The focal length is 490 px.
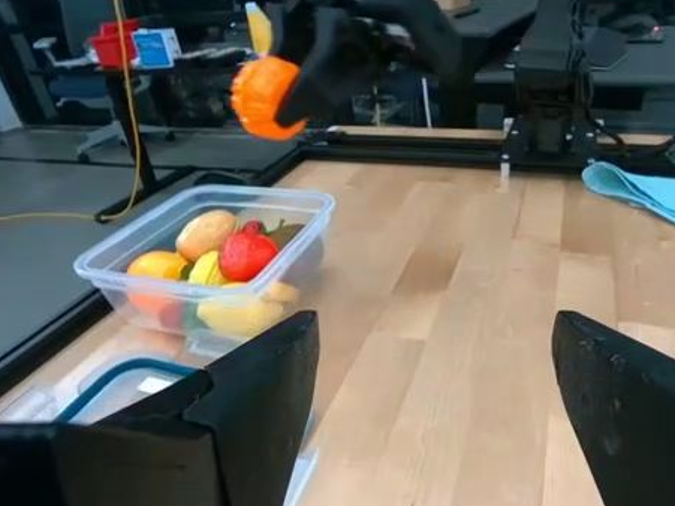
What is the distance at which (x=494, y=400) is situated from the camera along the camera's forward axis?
0.311 meters

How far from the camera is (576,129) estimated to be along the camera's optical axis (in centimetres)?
60.1

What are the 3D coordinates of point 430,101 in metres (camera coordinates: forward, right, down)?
(0.960, 0.188, -0.306)

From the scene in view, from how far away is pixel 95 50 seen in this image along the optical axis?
2.315 m

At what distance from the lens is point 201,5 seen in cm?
362.9

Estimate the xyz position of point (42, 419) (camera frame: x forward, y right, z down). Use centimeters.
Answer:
(34.9, -19.6, 11.2)

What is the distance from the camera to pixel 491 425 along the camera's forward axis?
0.965 ft

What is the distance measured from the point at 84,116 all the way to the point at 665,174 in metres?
4.384

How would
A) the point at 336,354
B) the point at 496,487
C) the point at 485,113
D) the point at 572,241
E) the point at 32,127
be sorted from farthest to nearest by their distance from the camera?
the point at 32,127 > the point at 485,113 > the point at 572,241 > the point at 336,354 > the point at 496,487

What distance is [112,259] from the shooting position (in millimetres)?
427

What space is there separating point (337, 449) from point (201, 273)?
0.189 meters

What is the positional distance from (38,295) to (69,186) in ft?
4.237

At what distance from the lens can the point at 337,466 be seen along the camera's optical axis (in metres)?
0.289

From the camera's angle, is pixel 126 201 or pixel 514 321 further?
pixel 126 201

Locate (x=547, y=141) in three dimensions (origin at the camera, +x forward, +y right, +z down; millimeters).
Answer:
(609, 276, -147)

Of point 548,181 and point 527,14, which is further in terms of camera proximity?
point 527,14

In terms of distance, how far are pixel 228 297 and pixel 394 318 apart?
135 millimetres

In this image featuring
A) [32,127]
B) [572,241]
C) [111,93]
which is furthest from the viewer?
[32,127]

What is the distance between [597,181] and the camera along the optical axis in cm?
54.6

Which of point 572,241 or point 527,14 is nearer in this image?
point 572,241

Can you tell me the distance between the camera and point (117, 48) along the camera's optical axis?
7.419 ft

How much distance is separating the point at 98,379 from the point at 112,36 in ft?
7.586

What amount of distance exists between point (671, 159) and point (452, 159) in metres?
0.273
